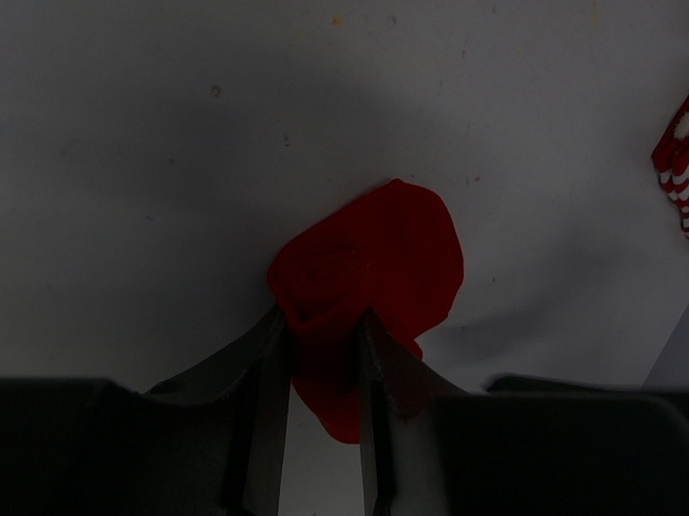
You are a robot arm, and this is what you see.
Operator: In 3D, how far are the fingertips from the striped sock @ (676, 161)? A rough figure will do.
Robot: Around 28 centimetres to the striped sock @ (676, 161).
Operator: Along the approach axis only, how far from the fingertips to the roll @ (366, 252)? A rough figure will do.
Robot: Roughly 2 centimetres.
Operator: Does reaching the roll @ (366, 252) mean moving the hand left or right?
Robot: Right, as far as I can tell.
